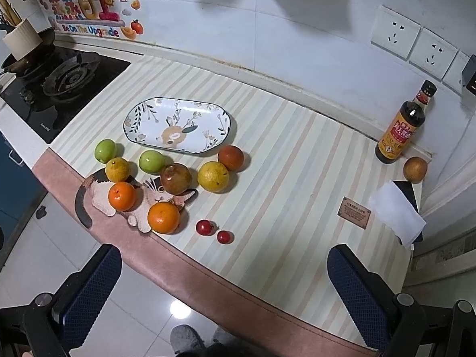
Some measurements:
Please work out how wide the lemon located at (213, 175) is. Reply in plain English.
The estimated width of the lemon located at (213, 175) is 0.061 metres.
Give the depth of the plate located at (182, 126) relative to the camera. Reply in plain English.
The plate located at (182, 126) sits 0.606 metres from the camera.
